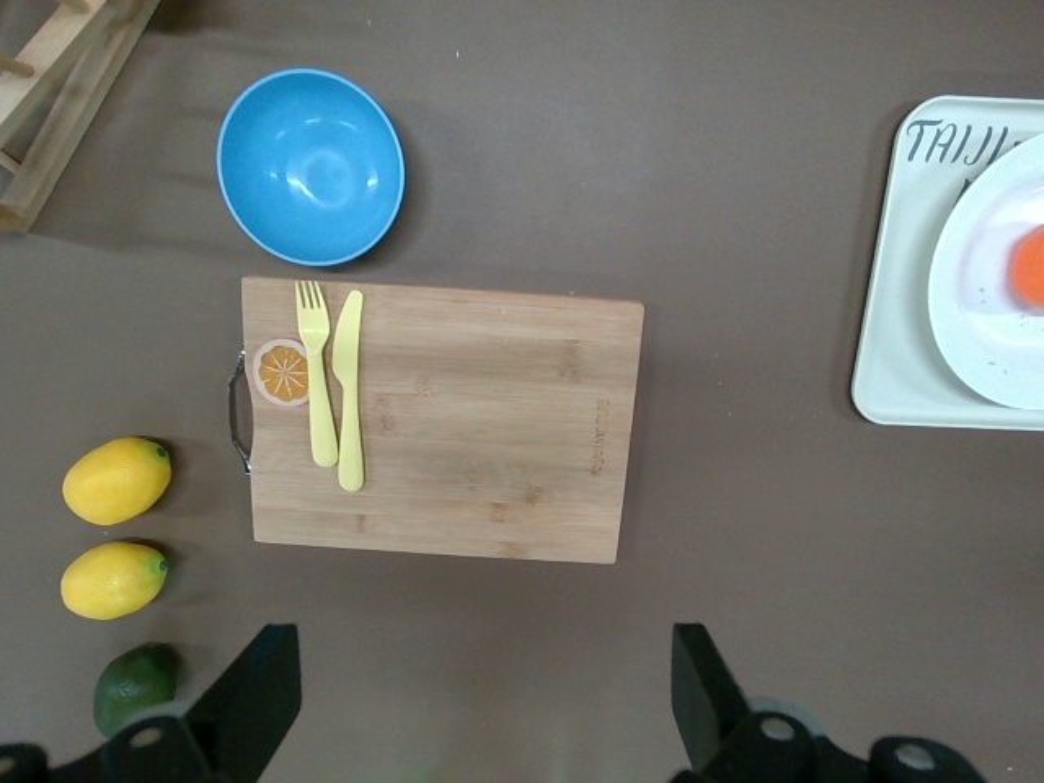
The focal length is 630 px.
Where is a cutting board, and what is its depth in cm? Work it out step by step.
Pixel: (498, 395)
Edge pixels: (254, 408), (630, 434)
Size in pixels = sqrt((630 - 254)**2 + (434 - 408)**2) = 377 px
True size ~ 32.0 cm
Depth = focal length * true size / size in pixels = 630 * 32.0 / 377 = 53.5 cm
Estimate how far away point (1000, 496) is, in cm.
57.1
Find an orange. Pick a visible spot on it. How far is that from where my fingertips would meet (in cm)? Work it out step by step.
Where the fingertips would meet: at (487, 637), depth ~ 16.4 cm
Orange: at (281, 366), depth ~ 52.2 cm
Forward = object depth - fingertip depth = 52.2 - 16.4 = 35.8 cm
Right of the fingertips ~ -19.3 cm
Down from the fingertips ~ -8.9 cm
Distance = sqrt(forward**2 + right**2 + down**2) = sqrt(35.8**2 + (-19.3)**2 + (-8.9)**2) = 41.6 cm
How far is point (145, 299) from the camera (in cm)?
52.1
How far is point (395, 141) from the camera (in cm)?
45.1
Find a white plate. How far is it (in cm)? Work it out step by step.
Pixel: (987, 333)
Edge pixels: (986, 170), (986, 397)
Size in pixels = 397 - 170 = 227 px
True size ~ 18.9 cm
Depth = focal length * true size / size in pixels = 630 * 18.9 / 227 = 52.5 cm
